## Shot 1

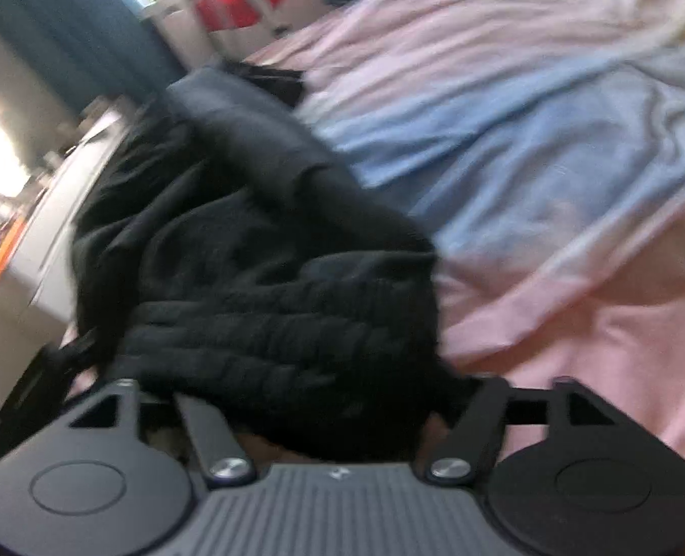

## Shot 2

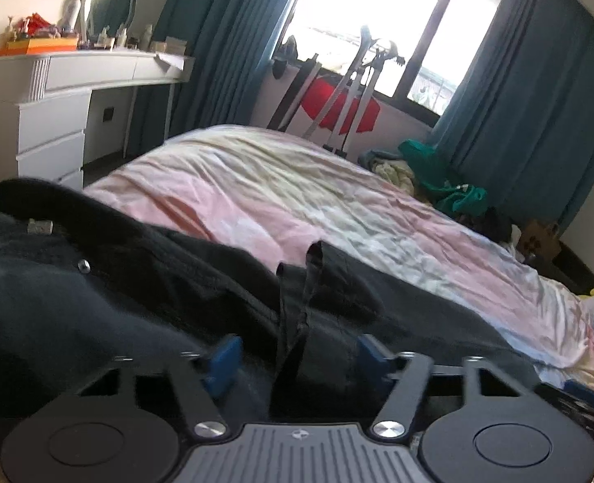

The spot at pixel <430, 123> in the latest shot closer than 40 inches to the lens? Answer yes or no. No.
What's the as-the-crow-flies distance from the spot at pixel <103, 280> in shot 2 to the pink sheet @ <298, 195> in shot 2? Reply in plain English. roughly 14.7 inches
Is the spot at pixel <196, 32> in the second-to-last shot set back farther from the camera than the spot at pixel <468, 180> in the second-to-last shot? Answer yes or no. Yes.
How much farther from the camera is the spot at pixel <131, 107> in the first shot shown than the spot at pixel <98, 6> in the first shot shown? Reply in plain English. The spot at pixel <131, 107> in the first shot shown sits 18.0 inches further back.
